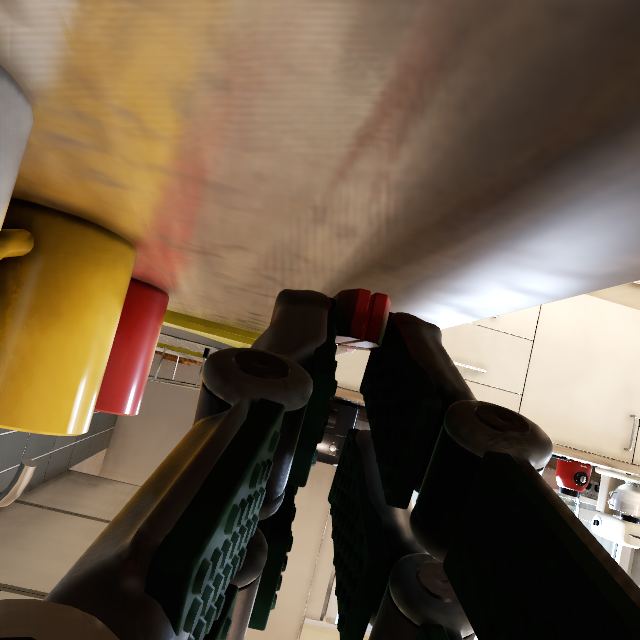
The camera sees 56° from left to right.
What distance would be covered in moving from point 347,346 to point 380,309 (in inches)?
1.30

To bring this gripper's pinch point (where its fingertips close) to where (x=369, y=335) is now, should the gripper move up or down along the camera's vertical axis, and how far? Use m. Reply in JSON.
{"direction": "up", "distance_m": 0.022}

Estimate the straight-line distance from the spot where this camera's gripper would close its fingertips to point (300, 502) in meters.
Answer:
3.202

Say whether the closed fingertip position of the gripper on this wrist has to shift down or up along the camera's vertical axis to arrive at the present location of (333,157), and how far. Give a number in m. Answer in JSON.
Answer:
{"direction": "up", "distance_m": 0.060}

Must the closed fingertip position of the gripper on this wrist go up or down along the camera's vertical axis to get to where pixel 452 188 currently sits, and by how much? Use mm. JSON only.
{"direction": "up", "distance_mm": 54}

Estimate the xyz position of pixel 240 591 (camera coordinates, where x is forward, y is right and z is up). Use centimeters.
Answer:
(9.2, -1.2, -4.1)

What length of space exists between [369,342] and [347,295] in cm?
1.1

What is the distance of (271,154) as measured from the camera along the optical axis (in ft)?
0.460

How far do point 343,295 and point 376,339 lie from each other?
0.042 feet

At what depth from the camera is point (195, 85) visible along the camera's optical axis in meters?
0.116

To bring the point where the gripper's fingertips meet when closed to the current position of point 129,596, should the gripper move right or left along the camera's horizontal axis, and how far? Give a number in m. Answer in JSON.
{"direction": "left", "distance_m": 0.018}

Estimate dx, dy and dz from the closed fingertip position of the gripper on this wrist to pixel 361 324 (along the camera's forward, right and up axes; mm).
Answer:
(-6, 5, 24)

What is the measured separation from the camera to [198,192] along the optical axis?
0.184 meters

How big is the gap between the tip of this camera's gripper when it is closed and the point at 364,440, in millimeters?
13

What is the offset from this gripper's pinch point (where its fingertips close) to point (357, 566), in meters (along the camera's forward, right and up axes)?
(-0.021, 0.004, -0.018)

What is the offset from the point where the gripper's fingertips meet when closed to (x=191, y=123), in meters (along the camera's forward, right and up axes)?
(0.008, -0.031, 0.068)

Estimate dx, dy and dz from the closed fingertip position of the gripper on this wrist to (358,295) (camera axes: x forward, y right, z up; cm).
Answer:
(-0.6, 0.5, 3.0)

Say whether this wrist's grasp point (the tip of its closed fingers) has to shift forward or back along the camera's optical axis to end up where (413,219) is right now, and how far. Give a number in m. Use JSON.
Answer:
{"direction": "forward", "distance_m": 0.032}

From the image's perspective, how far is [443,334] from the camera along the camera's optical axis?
2778mm

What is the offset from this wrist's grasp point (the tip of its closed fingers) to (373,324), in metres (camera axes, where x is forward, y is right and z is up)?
(-0.006, 0.008, 0.024)
